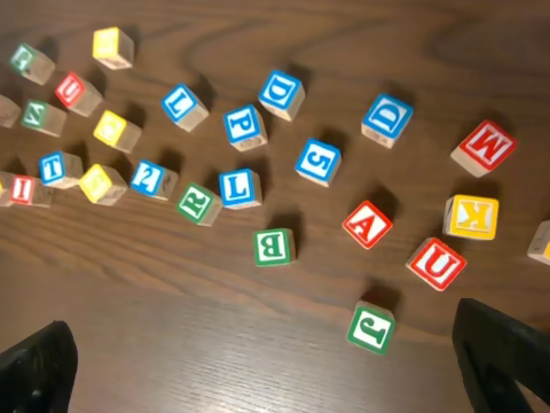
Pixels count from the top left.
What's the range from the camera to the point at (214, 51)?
The camera is 38.3 centimeters from the point at (214, 51).
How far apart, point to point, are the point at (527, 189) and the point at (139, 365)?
That's roughly 38.7 centimeters.
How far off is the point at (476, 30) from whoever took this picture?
Maybe 33.0 centimeters.
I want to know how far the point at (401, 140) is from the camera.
Depth: 33.5 centimeters.
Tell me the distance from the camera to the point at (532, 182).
The depth is 31.0 centimeters.
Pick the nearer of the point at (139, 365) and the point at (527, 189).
The point at (527, 189) is nearer the lens.
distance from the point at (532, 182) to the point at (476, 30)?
Straight line: 13.9 centimeters.
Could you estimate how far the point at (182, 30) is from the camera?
It's about 39.5 centimeters away.
